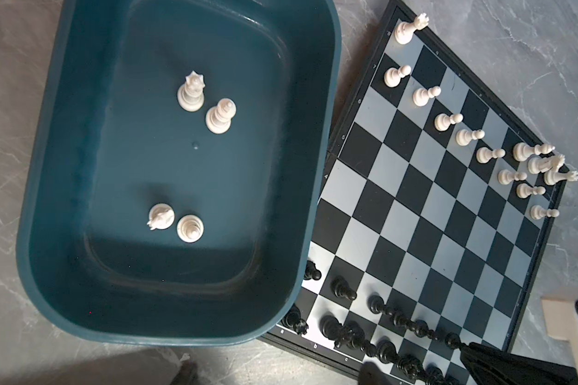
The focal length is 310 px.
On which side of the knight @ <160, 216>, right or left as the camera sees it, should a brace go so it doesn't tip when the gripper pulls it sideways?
right
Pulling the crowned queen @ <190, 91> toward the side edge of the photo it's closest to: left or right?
left
